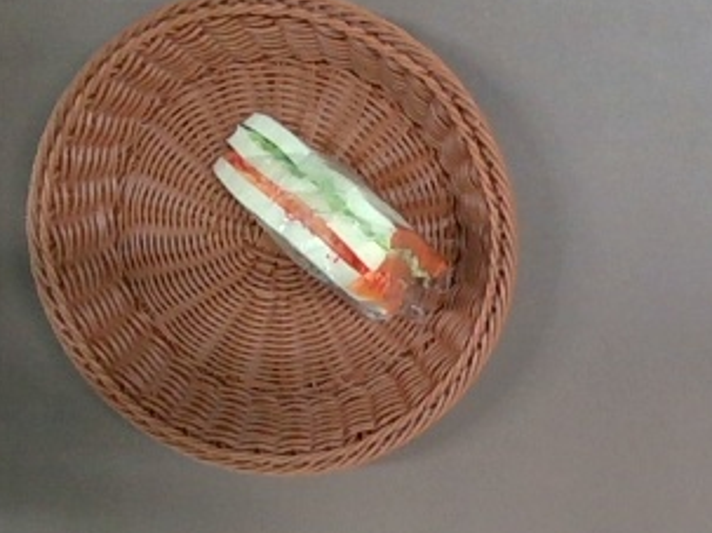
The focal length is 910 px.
Is the point at x=367, y=275 more remote from the camera than the point at x=175, y=334? no
Find the distance between the point at x=593, y=181 and the camera. 58.1 centimetres
How far apart are the point at x=212, y=320 and the point at x=19, y=207 in real space, point to point? 14.7 centimetres
